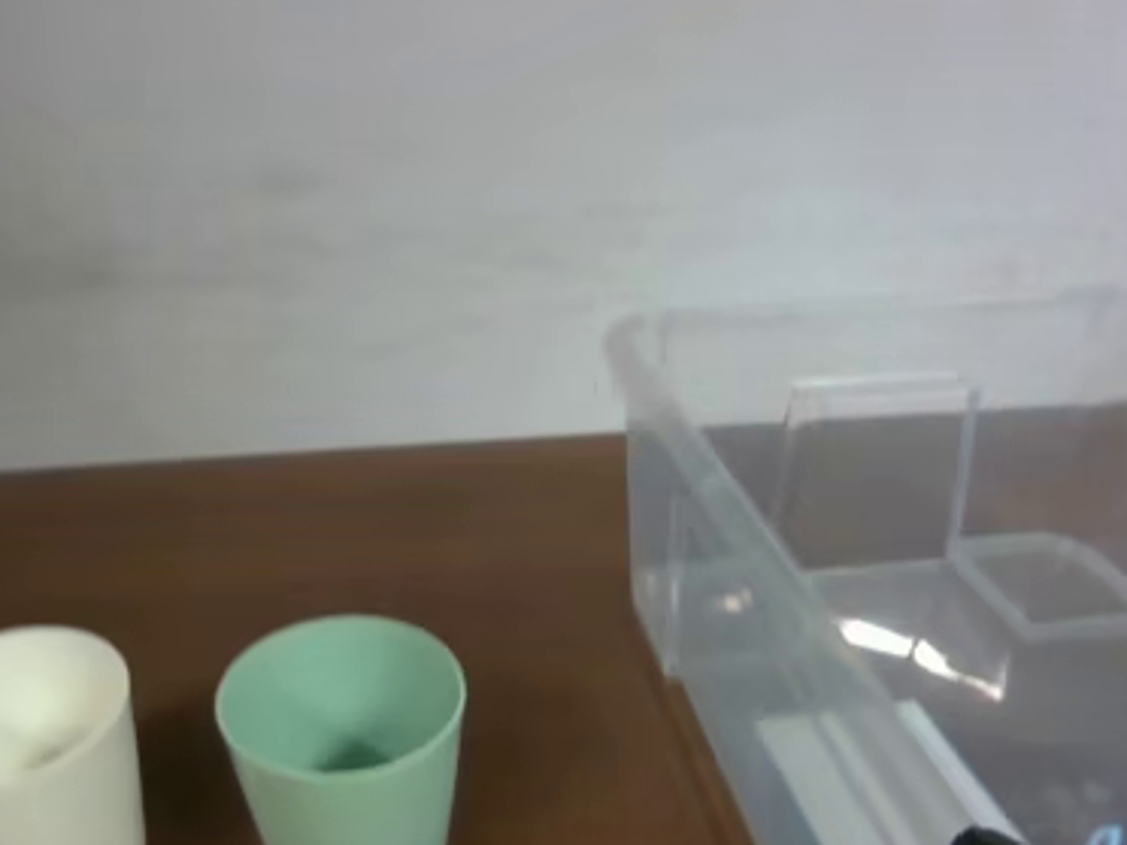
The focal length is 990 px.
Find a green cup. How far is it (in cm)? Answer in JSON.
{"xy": [340, 695], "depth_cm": 35.3}
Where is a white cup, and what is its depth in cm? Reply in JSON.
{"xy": [4, 725], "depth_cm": 34.9}
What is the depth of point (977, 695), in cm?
42.1
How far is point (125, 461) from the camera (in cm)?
63.6
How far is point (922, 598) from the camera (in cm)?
48.3
